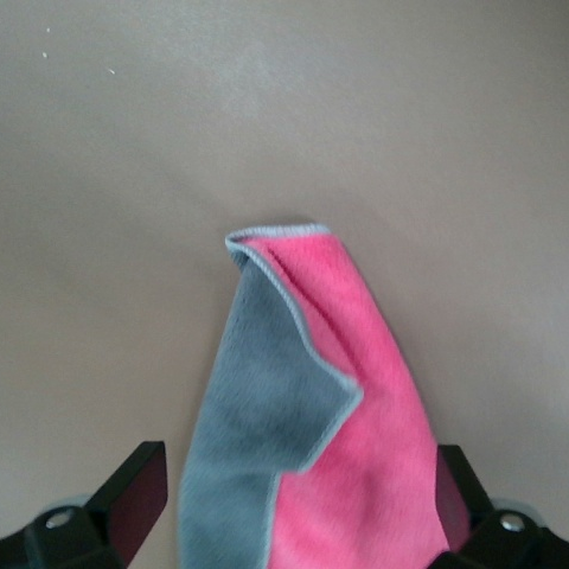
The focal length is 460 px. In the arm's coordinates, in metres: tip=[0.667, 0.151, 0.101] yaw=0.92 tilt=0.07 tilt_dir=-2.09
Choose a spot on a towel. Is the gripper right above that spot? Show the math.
Towel: pixel (311, 414)
Where the gripper would land: (324, 378)
Offset right in the picture: about -0.008 m
Offset up in the picture: about -0.021 m
Picture right, in the arm's axes = (cos(yaw), sin(yaw)) = (cos(0.92), sin(0.92)) = (0.606, 0.796)
Picture up, in the arm's axes = (-sin(yaw), cos(yaw)) = (-0.796, 0.606)
Move = offset right * picture right + offset up * picture up = -0.008 * (0.606, 0.796) + (-0.021) * (-0.796, 0.606) = (0.012, -0.019) m
Target = tip + move = (0.667, 0.151) + (0.012, -0.019) = (0.679, 0.132) m
Distance to move = sqrt(0.012^2 + (-0.019)^2) = 0.022 m
Lined up (within 0.02 m)? 0.022 >= 0.02, so no
